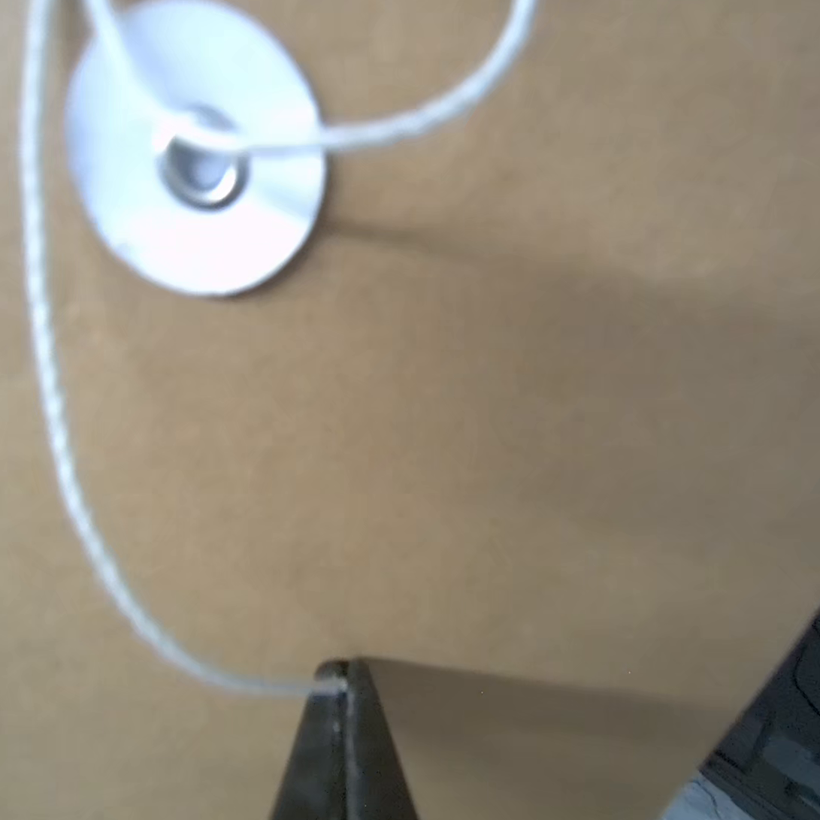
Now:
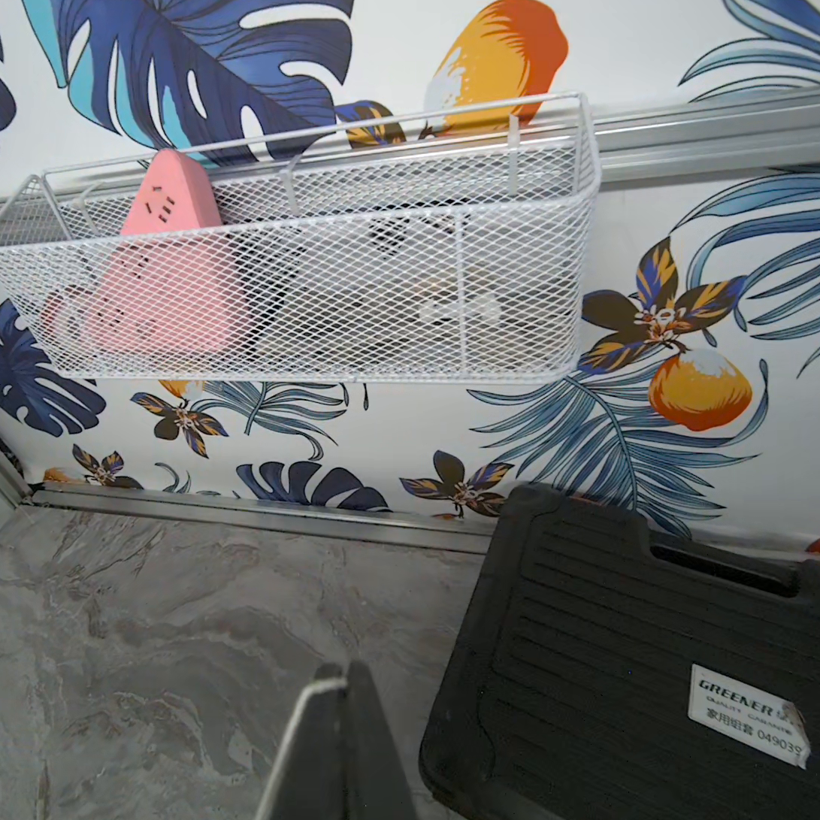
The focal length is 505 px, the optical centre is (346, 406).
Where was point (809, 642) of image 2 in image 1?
out of view
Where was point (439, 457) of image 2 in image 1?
hidden
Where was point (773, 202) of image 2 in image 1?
out of view
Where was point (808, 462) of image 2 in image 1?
out of view
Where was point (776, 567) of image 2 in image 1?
out of view
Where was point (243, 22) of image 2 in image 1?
out of view
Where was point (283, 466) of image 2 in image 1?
hidden
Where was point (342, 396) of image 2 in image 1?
hidden
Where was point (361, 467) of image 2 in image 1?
hidden
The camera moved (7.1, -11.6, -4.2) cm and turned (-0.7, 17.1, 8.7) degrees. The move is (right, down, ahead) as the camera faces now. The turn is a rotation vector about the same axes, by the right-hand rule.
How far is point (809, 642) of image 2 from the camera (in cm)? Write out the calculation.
Same point in image 1: out of view, so can't triangulate
Estimated depth ≈ 38.7 cm
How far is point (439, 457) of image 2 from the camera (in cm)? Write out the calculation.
Same point in image 1: hidden, so can't triangulate
Estimated depth ≈ 57.3 cm
